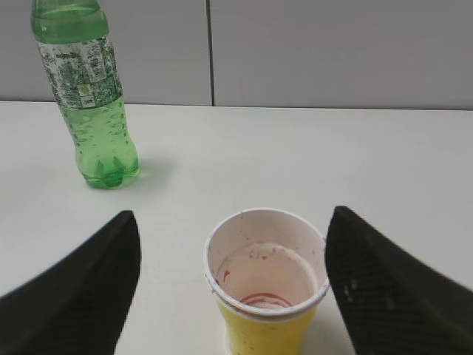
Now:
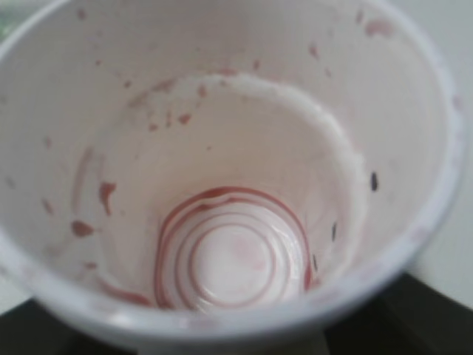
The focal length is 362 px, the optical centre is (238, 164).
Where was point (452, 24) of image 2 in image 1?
[395, 207]
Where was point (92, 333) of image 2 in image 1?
on the gripper
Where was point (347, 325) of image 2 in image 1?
on the gripper
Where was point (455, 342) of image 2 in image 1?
on the gripper
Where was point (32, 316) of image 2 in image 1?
on the gripper
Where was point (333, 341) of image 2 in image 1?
on the gripper
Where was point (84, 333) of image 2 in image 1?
on the gripper
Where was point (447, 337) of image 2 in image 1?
on the gripper
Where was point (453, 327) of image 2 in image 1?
on the gripper
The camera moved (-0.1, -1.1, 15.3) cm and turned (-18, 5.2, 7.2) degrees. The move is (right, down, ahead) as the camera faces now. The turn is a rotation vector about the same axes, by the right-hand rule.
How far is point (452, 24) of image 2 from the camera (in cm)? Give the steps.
In image 1: (395, 207)
Lens distortion: small
With the camera's turn undone = (395, 207) rotated by (18, -5.2, -7.2) degrees = (357, 75)
Shift in x = 357 - 452 = -95 px
Pixels from centre = 357 - 238 = 119 px
Depth = (focal length * move right - pixels from centre * move ahead) / shift = (362 * (-0.1) - 119 * 15.3) / (-95) = (-36.2 - 1820.7) / (-95) = -1856.9 / (-95) = 19.5 cm
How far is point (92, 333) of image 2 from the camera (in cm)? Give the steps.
In image 1: it moves with the camera, so can't triangulate
Depth by eye ~ 6.1 cm
